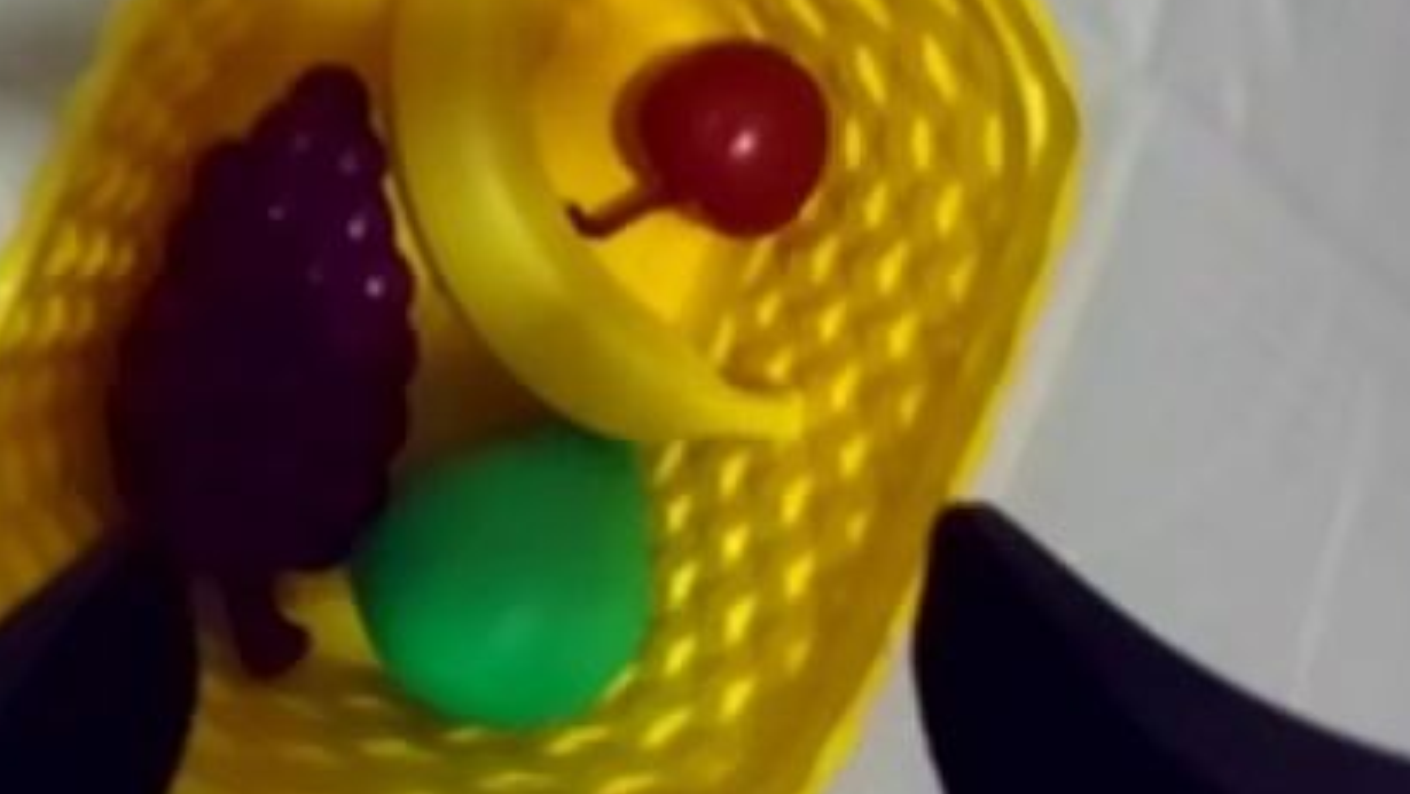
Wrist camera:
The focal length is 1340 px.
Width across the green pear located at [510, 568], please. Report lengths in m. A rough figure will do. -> 0.06 m
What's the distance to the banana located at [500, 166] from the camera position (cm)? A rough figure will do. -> I'd estimate 29 cm.
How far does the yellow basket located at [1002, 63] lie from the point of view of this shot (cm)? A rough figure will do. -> Depth: 26 cm.
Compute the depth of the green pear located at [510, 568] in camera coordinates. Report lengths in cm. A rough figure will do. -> Somewhere near 26 cm.
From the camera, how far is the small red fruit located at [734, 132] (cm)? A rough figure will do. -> Roughly 30 cm from the viewpoint.
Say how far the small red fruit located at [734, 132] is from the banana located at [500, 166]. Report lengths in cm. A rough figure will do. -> About 5 cm, straight-line.
